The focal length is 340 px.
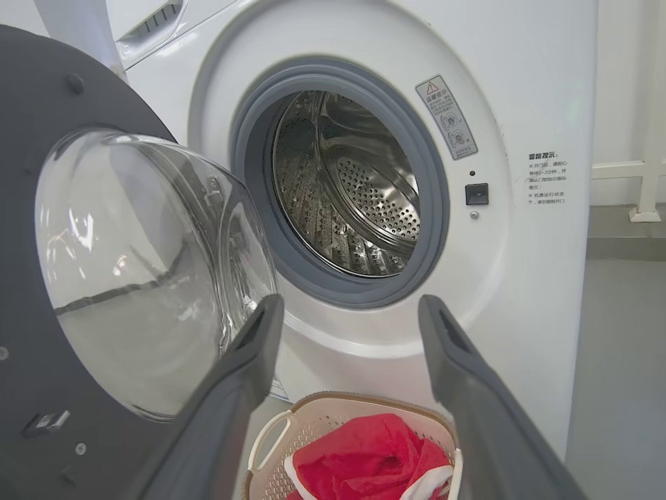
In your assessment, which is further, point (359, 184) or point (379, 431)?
point (359, 184)

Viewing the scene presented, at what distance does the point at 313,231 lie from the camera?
0.71 metres

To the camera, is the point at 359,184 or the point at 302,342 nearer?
the point at 302,342

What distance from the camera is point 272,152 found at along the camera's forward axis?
52.5 cm

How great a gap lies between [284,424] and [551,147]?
0.51 metres

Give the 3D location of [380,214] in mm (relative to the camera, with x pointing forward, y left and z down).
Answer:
(748, -107, -79)

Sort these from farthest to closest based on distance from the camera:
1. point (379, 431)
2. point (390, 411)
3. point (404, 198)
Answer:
1. point (404, 198)
2. point (390, 411)
3. point (379, 431)

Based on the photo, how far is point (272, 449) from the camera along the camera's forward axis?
0.49 meters

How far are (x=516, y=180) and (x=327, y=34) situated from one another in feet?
0.76

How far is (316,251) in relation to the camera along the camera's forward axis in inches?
23.30

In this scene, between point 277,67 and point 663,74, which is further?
point 663,74

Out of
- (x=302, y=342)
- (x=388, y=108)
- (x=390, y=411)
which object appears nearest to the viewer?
(x=388, y=108)

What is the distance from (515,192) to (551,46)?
0.377 feet

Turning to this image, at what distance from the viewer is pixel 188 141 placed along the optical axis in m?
0.49

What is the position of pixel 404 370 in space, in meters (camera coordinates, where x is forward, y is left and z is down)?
(0.473, -0.102, 0.170)

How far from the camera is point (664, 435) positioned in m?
0.47

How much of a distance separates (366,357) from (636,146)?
89.4 cm

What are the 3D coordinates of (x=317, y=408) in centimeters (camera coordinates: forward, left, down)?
(55.3, 2.5, 26.0)

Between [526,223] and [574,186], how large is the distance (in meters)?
0.05

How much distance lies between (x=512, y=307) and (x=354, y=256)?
0.42 meters

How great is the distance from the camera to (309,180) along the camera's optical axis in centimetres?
74.3

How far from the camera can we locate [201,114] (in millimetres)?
473

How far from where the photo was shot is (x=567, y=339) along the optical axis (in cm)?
33.0
